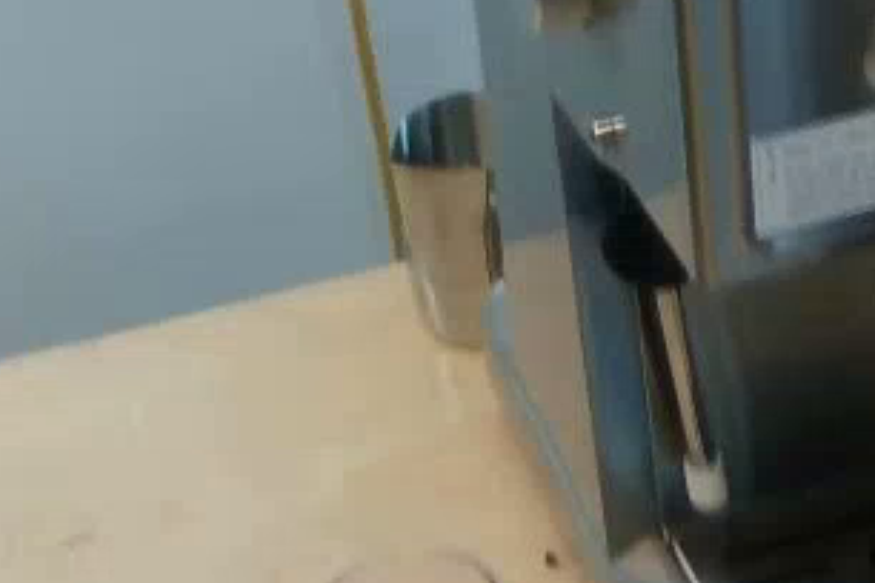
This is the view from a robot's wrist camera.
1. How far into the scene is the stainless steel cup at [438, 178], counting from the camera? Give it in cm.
Roughly 71.0 cm.
